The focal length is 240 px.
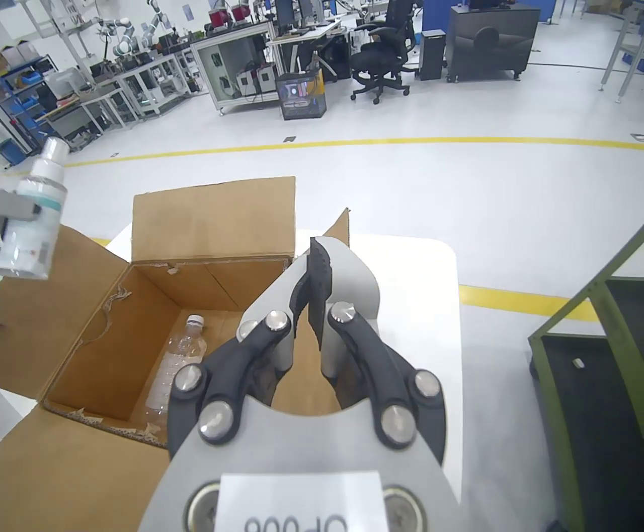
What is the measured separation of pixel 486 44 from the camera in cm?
231.3

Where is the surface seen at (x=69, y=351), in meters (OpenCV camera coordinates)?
(-0.345, 0.132, 0.318)

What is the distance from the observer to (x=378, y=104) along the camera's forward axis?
8.527 ft

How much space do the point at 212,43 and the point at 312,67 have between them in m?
1.271

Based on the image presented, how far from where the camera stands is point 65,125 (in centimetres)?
367.4

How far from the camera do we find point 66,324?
1.051ft

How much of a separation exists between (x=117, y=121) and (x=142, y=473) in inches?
223.37

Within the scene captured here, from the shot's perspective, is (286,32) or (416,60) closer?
(286,32)

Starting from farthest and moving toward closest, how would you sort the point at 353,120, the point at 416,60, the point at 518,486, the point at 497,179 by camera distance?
the point at 416,60
the point at 353,120
the point at 497,179
the point at 518,486

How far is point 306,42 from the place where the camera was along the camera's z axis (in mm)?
2606

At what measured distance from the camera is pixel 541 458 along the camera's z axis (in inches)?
26.74

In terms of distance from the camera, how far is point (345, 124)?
2.424 meters

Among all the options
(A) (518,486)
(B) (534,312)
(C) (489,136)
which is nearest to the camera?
(A) (518,486)

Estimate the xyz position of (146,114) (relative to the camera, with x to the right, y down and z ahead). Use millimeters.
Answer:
(-2988, -2546, 4099)

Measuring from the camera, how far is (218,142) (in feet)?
8.936

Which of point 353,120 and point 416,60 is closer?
point 353,120

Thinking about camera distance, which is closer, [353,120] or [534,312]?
[534,312]

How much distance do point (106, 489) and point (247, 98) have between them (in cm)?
370.8

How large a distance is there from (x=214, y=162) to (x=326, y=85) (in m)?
2.099

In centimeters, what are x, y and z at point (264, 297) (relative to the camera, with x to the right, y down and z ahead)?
(-2.1, 1.7, 10.0)

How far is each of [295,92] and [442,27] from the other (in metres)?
2.273

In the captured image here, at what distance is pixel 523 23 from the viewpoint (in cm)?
208.0

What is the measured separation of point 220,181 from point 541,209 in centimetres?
235.0
